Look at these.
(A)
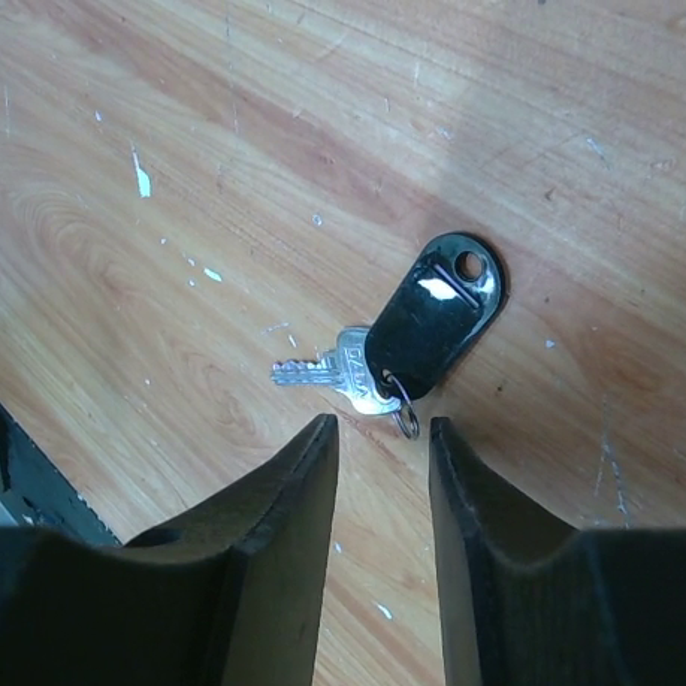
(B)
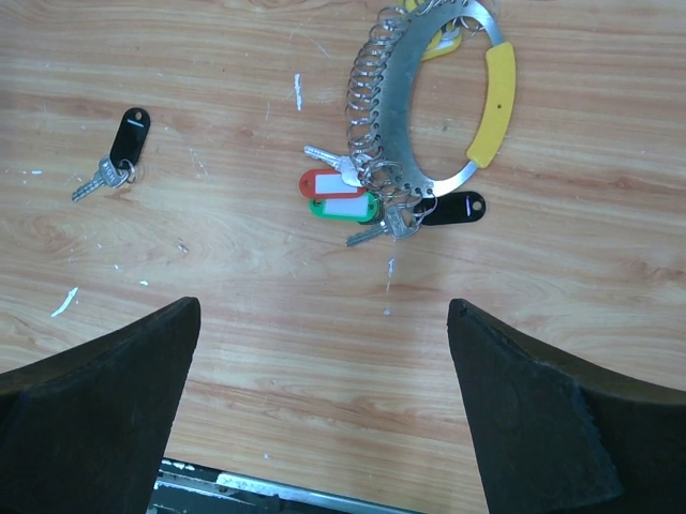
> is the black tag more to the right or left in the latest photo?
left
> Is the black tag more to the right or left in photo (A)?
right
